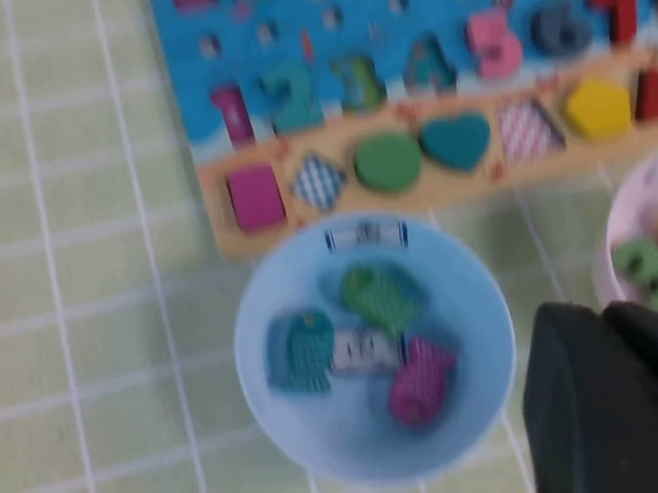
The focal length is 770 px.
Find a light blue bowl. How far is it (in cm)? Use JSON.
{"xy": [342, 435], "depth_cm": 34.7}
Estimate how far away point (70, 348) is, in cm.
36.9
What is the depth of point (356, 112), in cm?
42.1
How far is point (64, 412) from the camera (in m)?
0.36
